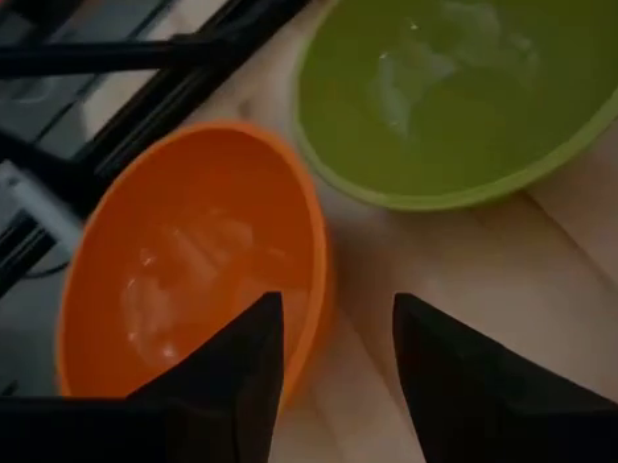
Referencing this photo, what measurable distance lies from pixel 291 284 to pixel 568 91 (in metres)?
0.21

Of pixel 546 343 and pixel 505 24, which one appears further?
pixel 505 24

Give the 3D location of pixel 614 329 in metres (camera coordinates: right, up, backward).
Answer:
(0.153, -0.049, -0.218)

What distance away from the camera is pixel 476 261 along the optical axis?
263mm

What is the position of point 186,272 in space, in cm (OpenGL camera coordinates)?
(-9.8, -3.3, -34.0)

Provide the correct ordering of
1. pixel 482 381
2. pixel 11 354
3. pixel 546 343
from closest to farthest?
pixel 482 381, pixel 546 343, pixel 11 354

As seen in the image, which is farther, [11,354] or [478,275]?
[11,354]

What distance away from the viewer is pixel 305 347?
0.20 metres

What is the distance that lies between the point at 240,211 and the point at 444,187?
14.7cm

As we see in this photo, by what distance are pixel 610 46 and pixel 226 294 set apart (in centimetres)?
28.2

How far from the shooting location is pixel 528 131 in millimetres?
257

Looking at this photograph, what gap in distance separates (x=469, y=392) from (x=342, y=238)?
0.25 meters

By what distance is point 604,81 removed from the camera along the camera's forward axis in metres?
0.21

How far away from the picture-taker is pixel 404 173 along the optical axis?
10.86 inches

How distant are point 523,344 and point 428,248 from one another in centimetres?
7.8

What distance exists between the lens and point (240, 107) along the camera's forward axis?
42.5cm

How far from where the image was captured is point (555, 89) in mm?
244

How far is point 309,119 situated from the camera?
26.8 centimetres

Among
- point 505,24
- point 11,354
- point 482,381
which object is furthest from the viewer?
point 11,354

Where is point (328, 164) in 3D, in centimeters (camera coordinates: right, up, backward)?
(1.1, 3.9, -24.6)

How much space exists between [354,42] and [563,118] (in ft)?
0.45

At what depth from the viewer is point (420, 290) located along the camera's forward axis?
27.4cm

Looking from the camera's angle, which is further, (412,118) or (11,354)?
(11,354)
